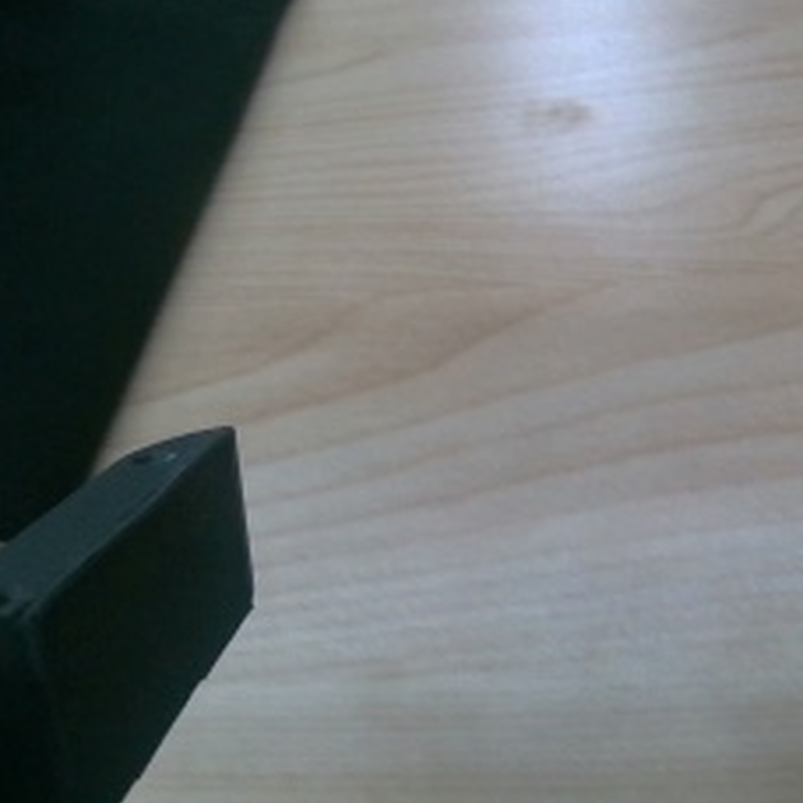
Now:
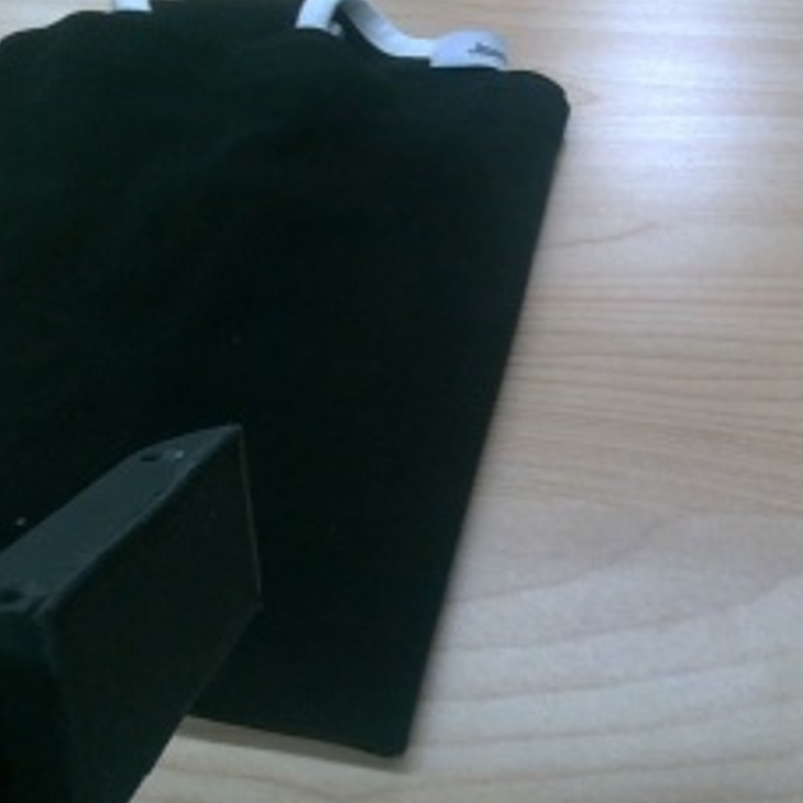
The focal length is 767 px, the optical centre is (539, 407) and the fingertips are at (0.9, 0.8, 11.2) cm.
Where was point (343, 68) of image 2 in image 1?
out of view
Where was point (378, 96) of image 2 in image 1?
out of view
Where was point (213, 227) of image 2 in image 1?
out of view
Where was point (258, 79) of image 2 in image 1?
out of view
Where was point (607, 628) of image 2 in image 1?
[298, 407]
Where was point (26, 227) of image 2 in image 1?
out of view
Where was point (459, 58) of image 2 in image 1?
out of view
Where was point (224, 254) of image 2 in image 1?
out of view
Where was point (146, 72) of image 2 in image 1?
out of view
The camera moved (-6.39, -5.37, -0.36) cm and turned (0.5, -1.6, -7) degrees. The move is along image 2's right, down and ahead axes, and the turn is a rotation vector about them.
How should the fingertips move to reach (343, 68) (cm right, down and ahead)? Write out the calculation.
Same point in image 1: out of view, so can't triangulate
Depth by eye ≈ 24.5 cm
Right of the camera = (x − centre x) × depth / focal length = (343 − 539) × 24.5 / 767 = -6.3 cm
Down from the camera = (y − centre y) × depth / focal length = (68 − 407) × 24.5 / 767 = -10.8 cm
From the fingertips = (right, down, depth) − fingertips = (-6.3, -10.8, 24.5) − (0.9, 0.8, 11.2) = (-7.2, -11.6, 13.3) cm
Would closing now pinch that exact spot? no
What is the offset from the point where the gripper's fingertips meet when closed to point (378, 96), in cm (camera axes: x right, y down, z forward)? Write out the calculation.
Same point in image 1: out of view, so can't triangulate
Depth by eye ≈ 24.7 cm
Right of the camera = (x − centre x) × depth / focal length = (378 − 539) × 24.7 / 767 = -5.2 cm
Down from the camera = (y − centre y) × depth / focal length = (96 − 407) × 24.7 / 767 = -10.0 cm
From the fingertips = (right, down, depth) − fingertips = (-5.2, -10.0, 24.7) − (0.9, 0.8, 11.2) = (-6.1, -10.8, 13.5) cm
Would closing now pinch that exact spot? no
